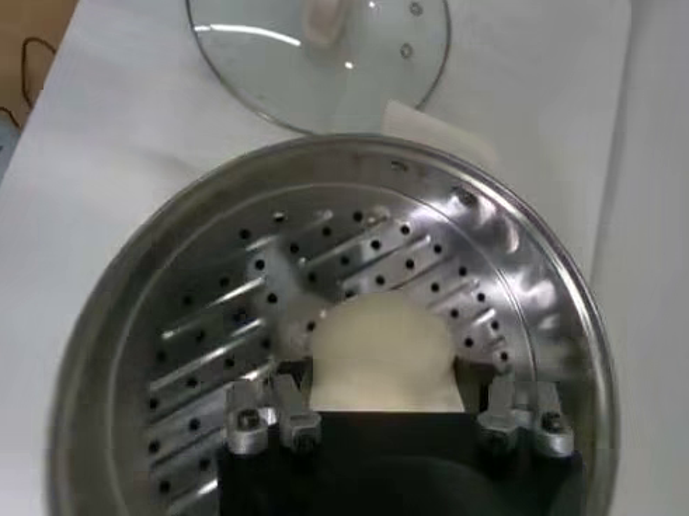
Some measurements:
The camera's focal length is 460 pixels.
> What distance is there between the surface at column 651, row 119 and the surface at column 540, row 70 in cm? Round it.
16 cm
> With the surface at column 376, row 178 as zero, what's the depth of the surface at column 162, row 198 in cm? Round it.
14 cm
> the depth at the surface at column 437, row 303 in cm? Round it.
32 cm
> camera to the surface at column 308, row 247 distance pls
I need it in cm. Round it.
31 cm
> Camera-to-surface at column 540, row 70 range in cm? Round it.
54 cm
> Has the surface at column 566, row 156 got more than 80 cm of space between it and the camera? (Y/N)
N
> Along the viewing direction, how far away is the surface at column 651, row 119 in cm? Round it.
55 cm
